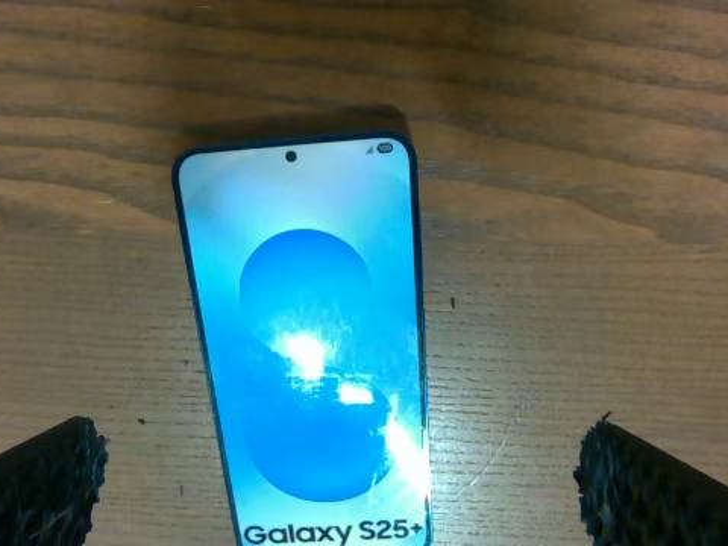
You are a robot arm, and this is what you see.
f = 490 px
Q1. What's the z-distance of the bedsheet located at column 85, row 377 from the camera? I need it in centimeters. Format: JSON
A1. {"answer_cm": null}

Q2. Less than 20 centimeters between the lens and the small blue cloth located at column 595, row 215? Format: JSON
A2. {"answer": null}

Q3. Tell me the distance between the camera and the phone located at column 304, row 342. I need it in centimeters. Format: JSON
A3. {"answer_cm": 16.6}

